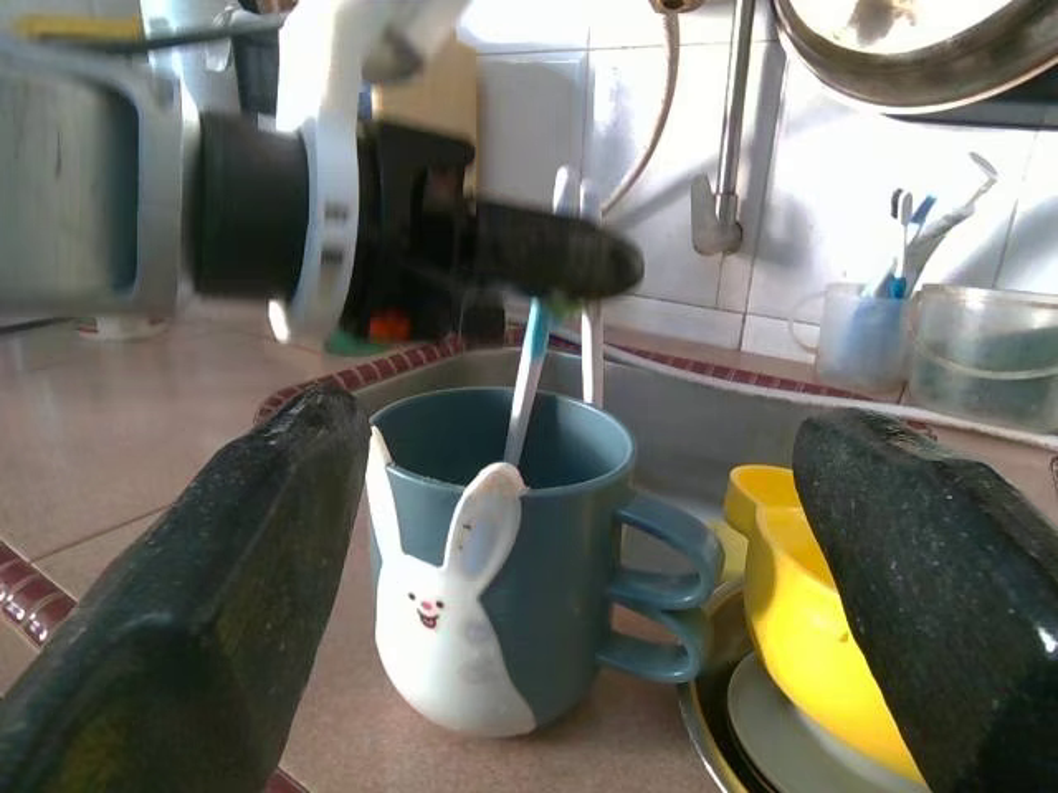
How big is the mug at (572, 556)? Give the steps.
Actual size ~ 10.2 cm
Edge pixels: (373, 569), (721, 547)
Size in the image = sqrt((721 - 373)**2 + (569 - 547)**2) = 349 px
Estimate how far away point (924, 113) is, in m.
0.50
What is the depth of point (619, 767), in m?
0.20
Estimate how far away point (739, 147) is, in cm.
58.7
